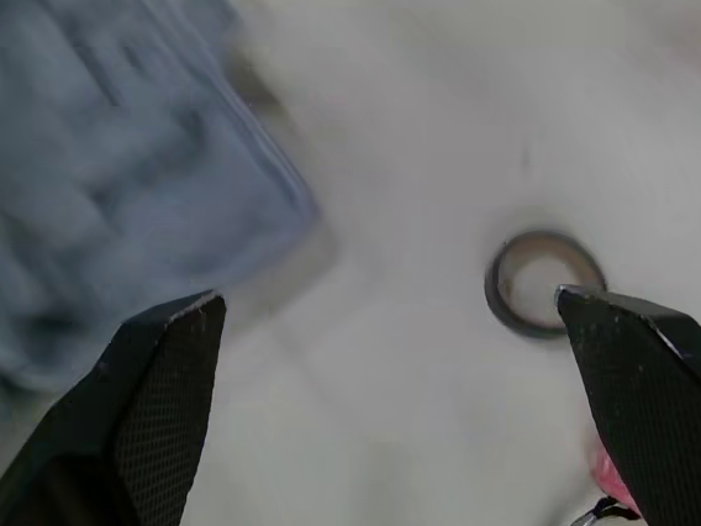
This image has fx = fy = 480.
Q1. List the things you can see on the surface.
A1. Blue-grey cloth, dark ring-shaped roll, partly hidden pink object

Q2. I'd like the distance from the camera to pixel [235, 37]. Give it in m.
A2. 0.246

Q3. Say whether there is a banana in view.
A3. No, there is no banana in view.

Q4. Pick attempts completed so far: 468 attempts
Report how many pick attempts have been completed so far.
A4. 468 pick attempts have been completed so far.

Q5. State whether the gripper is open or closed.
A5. The gripper is open.

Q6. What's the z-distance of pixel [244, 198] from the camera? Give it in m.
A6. 0.206

